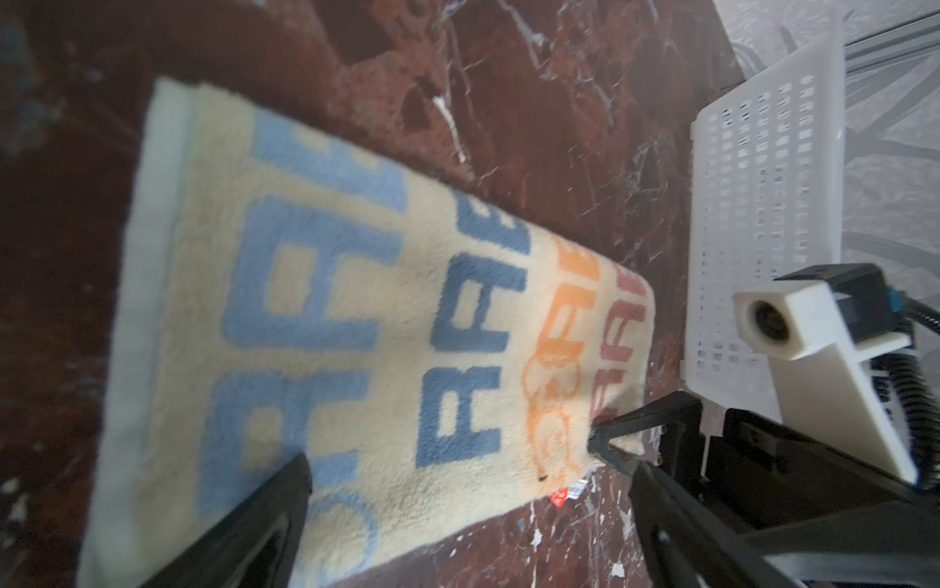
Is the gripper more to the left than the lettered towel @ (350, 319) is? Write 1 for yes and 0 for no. 0
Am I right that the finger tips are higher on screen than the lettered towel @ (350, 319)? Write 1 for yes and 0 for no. 0
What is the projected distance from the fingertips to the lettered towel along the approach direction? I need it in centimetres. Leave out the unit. 2.7
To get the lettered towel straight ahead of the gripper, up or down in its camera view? up
